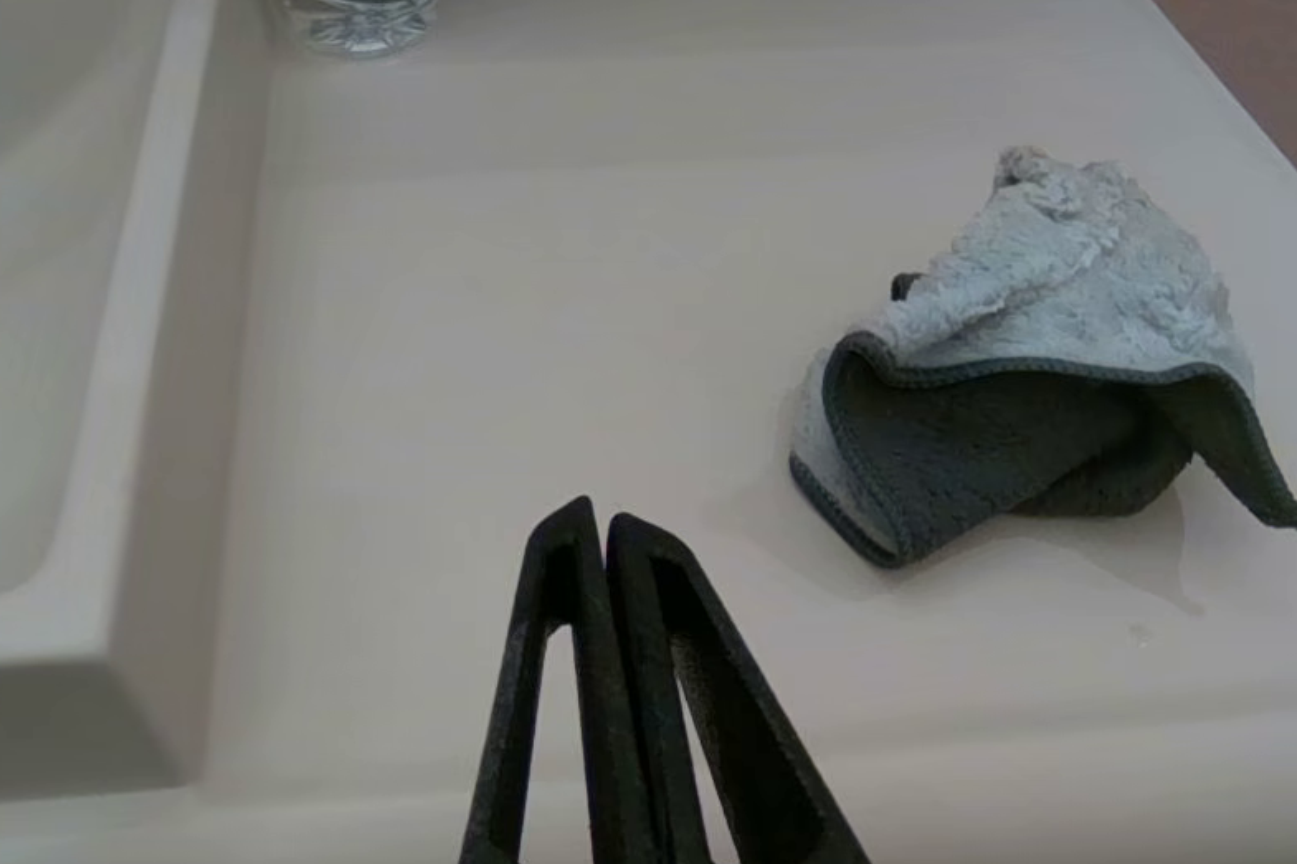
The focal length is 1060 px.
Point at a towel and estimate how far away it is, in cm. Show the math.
Position in the image: (1033, 389)
Edges: (1026, 148), (1058, 514)
Span in the image = √((1058 − 1026)² + (514 − 148)²) = 367 px
Real span ≈ 9.3 cm
Distance = focal length × real span ÷ span in the image = 1060 × 9.3 ÷ 367 = 26.9 cm
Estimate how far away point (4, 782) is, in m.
0.23
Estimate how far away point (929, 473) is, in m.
0.26
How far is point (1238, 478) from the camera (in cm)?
25.5
